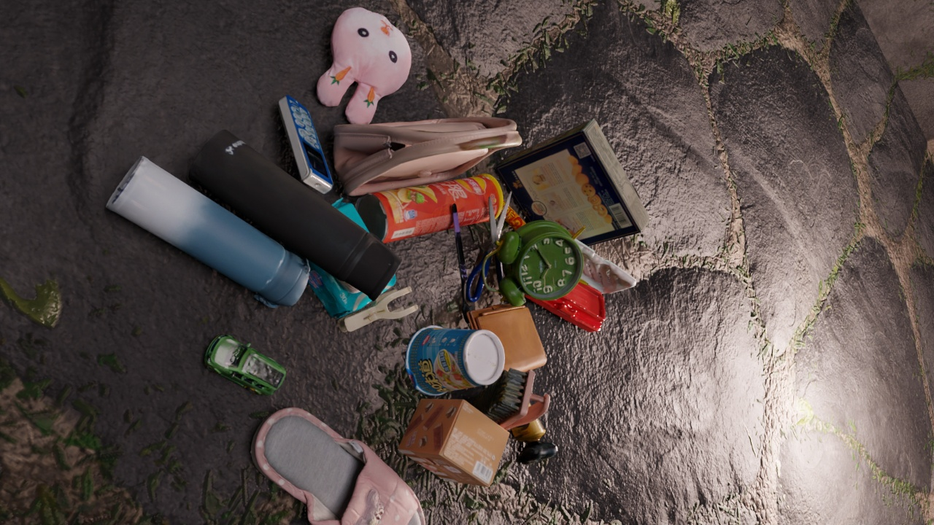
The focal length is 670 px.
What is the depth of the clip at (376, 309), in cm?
84.9
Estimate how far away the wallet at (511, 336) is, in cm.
97.7
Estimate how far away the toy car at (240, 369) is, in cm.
74.2
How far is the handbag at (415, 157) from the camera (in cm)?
83.7
